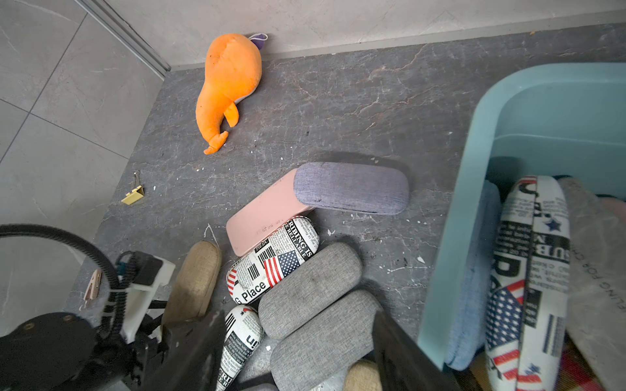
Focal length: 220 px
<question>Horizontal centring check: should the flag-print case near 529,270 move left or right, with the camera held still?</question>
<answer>Left.</answer>
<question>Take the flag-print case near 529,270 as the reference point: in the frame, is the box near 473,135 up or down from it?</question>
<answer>Up.</answer>
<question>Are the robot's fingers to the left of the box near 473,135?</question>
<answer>Yes.</answer>
